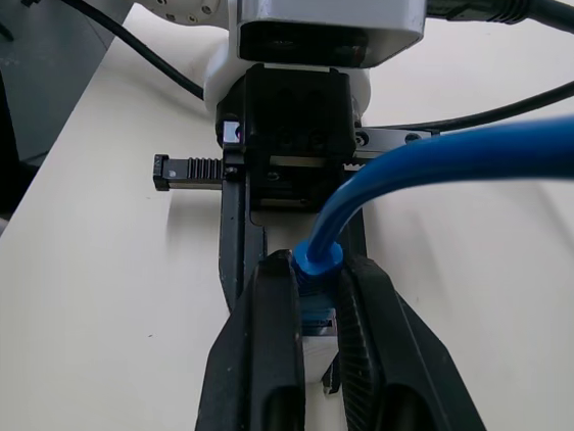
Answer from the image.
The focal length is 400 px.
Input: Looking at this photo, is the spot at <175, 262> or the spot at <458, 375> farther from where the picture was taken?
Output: Looking at the spot at <175, 262> and the spot at <458, 375>, the one further back is the spot at <175, 262>.
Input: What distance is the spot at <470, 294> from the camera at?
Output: Measured from the camera, the spot at <470, 294> is 171 millimetres away.
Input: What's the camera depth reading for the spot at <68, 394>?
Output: In this image, the depth of the spot at <68, 394> is roughly 136 millimetres.
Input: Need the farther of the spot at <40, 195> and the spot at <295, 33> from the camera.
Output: As for the spot at <40, 195> and the spot at <295, 33>, the farther away is the spot at <40, 195>.
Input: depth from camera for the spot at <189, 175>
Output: From the lens, the spot at <189, 175> is about 154 millimetres away.
